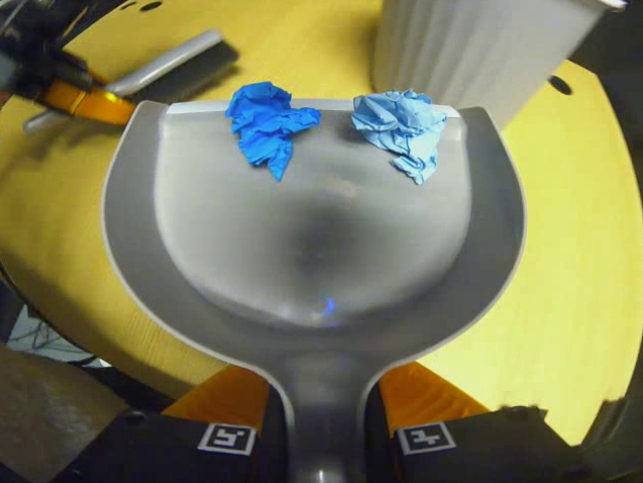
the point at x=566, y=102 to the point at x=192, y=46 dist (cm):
50.2
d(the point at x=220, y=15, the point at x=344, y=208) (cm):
47.8
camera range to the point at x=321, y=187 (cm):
17.0
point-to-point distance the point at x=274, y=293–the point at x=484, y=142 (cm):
14.8
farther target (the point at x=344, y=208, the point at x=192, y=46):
point at x=192, y=46
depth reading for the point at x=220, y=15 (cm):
38.2
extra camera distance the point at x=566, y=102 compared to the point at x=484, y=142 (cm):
17.0
